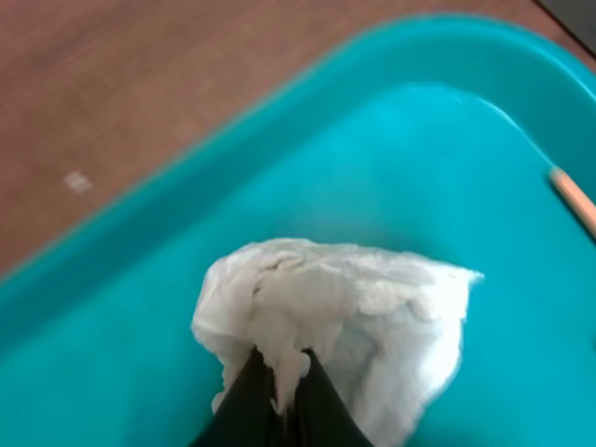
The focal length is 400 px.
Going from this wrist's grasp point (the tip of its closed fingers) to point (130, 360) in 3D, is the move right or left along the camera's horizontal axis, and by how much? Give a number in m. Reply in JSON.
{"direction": "left", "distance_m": 0.047}

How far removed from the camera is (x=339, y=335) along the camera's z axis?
9.9 centimetres

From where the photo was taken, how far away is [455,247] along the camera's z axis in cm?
11.9

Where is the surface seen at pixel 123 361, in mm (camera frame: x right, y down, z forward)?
(-53, 42, 120)

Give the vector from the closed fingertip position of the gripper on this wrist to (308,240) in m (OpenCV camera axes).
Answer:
(0.007, -0.029, 0.026)

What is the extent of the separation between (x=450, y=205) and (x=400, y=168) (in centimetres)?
1.8

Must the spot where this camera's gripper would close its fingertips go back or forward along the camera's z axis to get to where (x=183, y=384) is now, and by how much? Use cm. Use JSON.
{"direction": "forward", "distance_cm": 2.3}

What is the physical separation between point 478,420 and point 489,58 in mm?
101

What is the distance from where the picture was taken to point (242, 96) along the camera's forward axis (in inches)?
5.39

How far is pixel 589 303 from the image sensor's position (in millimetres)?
114

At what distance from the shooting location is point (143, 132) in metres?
0.14

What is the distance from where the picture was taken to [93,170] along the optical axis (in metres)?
0.14

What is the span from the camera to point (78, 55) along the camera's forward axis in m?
0.15

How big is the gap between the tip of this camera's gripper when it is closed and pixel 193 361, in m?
0.04

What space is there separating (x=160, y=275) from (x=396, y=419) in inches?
3.10

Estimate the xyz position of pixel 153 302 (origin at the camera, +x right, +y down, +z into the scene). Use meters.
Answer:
(-0.045, 0.024, 0.123)

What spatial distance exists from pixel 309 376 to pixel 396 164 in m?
0.07

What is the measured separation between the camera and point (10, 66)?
14.7 cm

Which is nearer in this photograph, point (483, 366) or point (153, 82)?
point (483, 366)

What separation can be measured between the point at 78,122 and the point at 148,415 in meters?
0.10

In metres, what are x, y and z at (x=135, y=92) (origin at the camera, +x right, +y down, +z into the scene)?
(-0.058, -0.047, 0.141)

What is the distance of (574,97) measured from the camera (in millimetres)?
112

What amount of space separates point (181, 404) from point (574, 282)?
118 mm

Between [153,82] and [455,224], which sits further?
[153,82]

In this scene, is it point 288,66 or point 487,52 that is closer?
point 487,52
